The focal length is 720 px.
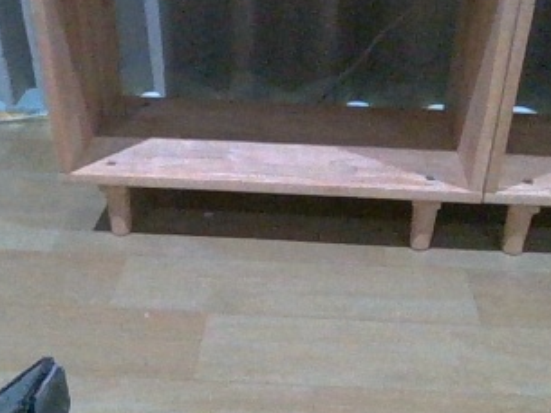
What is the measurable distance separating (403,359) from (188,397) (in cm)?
26.1

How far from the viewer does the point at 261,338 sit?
89.3 cm

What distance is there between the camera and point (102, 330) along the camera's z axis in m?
0.899

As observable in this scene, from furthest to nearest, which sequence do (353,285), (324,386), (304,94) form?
(304,94) > (353,285) > (324,386)

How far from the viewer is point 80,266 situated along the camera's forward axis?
102.2 cm

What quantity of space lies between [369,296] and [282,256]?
0.487 feet

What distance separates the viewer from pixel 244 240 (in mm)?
1079

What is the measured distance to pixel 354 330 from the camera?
905 mm

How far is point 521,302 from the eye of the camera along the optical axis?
96.1cm

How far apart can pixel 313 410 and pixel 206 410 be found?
117 mm

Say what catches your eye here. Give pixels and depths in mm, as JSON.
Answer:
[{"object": "shelf", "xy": [289, 161], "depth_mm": 1080}, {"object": "wood-look floor", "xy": [308, 394], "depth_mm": 810}]

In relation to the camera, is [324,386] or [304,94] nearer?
[324,386]

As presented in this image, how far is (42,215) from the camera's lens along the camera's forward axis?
3.736 feet

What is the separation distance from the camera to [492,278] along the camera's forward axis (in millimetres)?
1005

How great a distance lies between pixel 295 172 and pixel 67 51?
353mm

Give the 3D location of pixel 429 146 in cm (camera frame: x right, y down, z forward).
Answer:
(23.9, -9.2, 112.1)

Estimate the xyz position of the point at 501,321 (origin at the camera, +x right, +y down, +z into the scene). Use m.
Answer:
(0.294, 0.151, 0.927)

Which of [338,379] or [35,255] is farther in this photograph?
[35,255]
